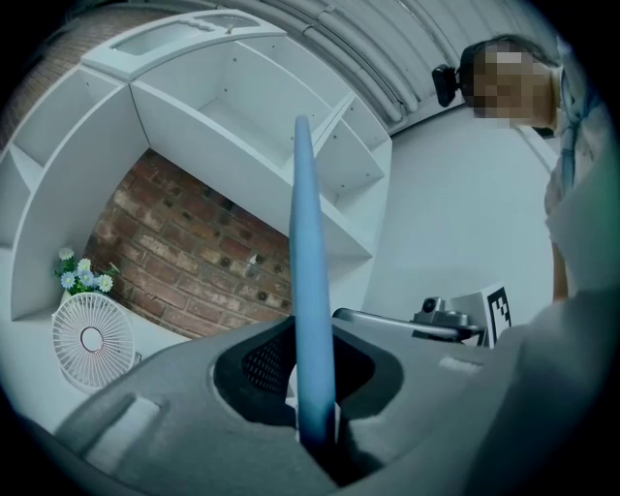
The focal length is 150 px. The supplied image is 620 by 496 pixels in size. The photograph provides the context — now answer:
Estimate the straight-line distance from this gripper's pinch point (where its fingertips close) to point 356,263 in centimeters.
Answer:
33.8

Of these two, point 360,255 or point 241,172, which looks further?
point 360,255

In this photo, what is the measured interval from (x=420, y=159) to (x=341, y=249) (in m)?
0.999

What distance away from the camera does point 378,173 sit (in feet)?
1.578

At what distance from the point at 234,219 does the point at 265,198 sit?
0.212 meters

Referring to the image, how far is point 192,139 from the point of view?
0.206 m

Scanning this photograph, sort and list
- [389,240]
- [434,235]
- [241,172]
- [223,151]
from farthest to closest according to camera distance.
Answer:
[389,240] → [434,235] → [241,172] → [223,151]

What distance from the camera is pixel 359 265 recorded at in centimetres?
40.8

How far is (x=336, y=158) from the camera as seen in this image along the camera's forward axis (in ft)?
1.623

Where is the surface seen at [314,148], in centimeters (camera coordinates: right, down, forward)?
(1.5, -21.6, 28.8)

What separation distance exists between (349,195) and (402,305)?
1.731 ft

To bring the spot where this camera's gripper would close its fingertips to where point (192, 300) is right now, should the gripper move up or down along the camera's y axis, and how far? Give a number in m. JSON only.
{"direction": "down", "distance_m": 0.121}

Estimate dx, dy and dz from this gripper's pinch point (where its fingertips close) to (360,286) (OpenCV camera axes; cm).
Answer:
(13.6, 5.5, 26.5)

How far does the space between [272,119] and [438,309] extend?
66.4cm

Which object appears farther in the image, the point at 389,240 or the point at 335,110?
the point at 389,240

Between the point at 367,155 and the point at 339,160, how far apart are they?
107 millimetres

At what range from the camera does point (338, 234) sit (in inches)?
13.97

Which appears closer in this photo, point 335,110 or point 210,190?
point 335,110

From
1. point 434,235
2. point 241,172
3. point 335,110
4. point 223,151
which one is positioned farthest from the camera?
point 434,235

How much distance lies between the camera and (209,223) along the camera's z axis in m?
0.424

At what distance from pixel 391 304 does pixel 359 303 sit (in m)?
0.339

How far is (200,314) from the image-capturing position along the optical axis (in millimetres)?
387

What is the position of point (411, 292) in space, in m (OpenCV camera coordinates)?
(0.440, 0.195, 0.530)

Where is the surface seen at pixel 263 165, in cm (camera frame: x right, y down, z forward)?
(-7.4, -13.9, 22.6)

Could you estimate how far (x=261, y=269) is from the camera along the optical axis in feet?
1.691

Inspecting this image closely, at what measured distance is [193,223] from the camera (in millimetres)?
395

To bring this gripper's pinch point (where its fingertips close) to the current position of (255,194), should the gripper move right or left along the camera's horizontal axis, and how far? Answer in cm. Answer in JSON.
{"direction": "left", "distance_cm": 13.2}
